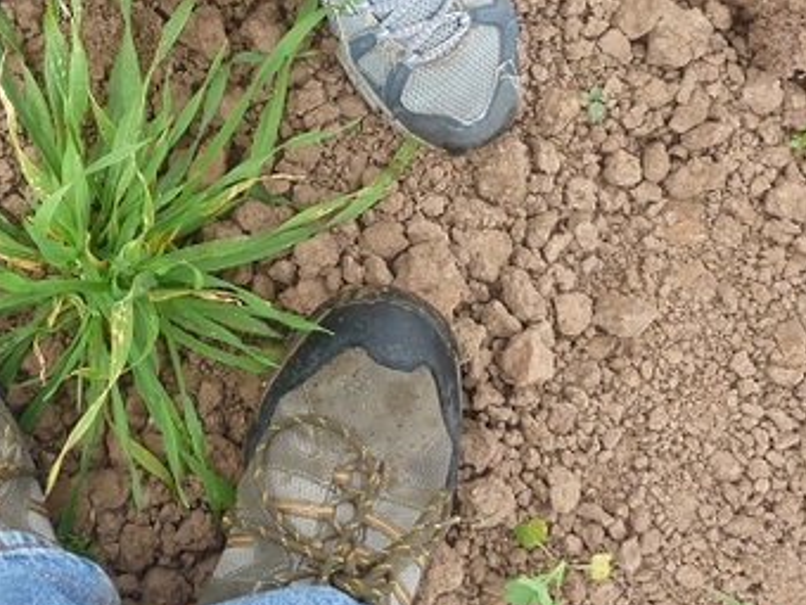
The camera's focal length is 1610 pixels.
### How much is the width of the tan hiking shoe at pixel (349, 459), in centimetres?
12.3

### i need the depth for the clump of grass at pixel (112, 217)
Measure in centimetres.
91.9

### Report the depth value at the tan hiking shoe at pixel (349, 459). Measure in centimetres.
94.1

